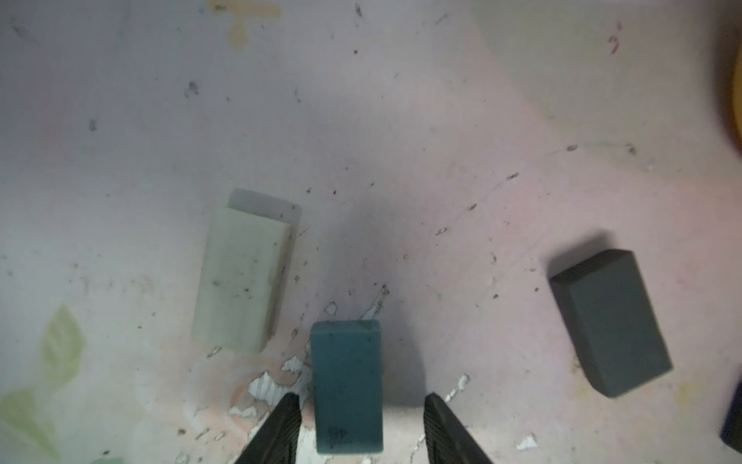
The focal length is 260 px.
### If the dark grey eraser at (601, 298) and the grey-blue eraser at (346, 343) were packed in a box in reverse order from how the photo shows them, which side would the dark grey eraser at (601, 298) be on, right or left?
Left.

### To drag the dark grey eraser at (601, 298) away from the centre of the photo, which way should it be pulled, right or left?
Right.

